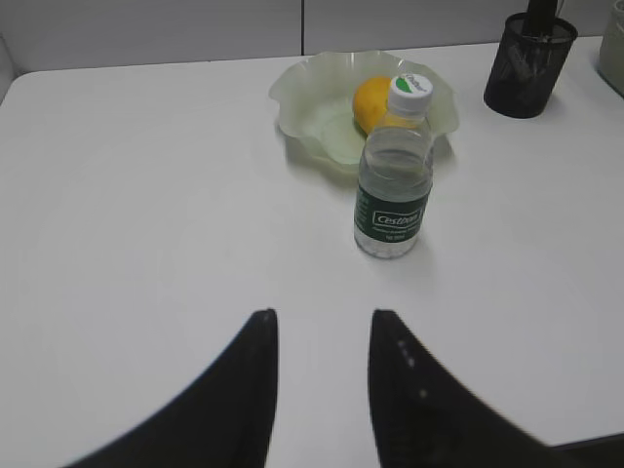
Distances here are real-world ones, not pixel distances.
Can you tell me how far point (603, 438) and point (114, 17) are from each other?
2.221 ft

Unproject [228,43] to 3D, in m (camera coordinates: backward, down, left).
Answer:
(-0.671, -0.241, 0.116)

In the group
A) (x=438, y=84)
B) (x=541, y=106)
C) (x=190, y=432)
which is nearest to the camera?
(x=190, y=432)

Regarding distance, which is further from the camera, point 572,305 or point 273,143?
point 273,143

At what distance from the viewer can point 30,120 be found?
22.93 inches

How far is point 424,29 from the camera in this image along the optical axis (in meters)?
0.716

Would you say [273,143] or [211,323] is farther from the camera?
[273,143]

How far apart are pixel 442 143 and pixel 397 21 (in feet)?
0.776

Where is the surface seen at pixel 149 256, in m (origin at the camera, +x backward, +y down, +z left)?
(-0.444, 0.038, 0.150)

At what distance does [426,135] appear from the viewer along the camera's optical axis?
1.208ft

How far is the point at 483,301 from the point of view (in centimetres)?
41.8

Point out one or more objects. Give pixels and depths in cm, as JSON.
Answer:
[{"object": "plate", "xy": [312, 108], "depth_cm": 59.3}, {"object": "mango", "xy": [370, 100], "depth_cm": 54.0}, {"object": "pen holder", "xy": [526, 63], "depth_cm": 56.2}]

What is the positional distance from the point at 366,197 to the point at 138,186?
25.1 cm

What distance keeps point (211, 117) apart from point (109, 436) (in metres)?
0.377

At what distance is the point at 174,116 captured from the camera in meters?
0.594

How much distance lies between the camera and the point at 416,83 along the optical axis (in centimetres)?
34.2

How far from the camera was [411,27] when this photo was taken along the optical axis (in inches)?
27.99

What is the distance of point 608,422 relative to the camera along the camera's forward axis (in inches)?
13.76
